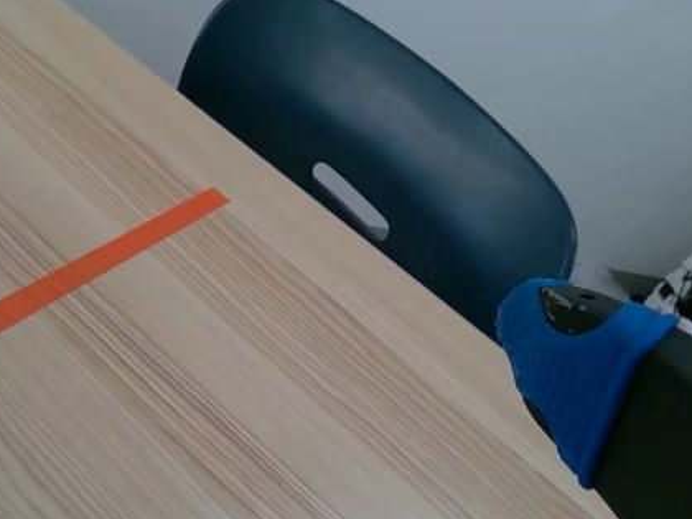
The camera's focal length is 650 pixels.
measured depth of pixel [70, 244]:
43 cm
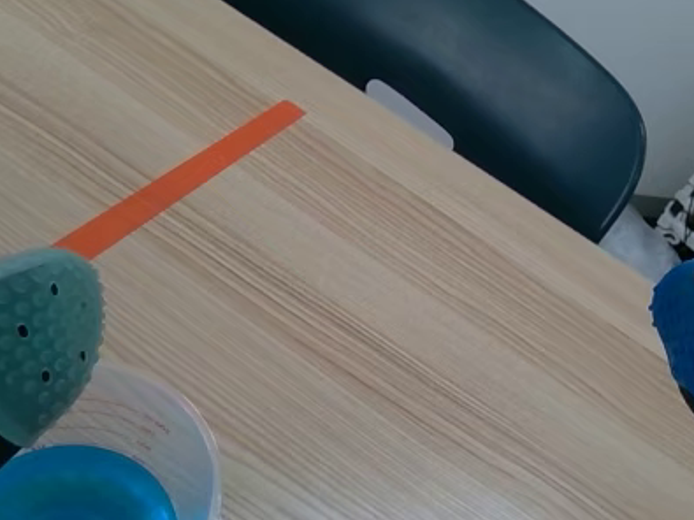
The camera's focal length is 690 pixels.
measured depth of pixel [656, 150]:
167 cm
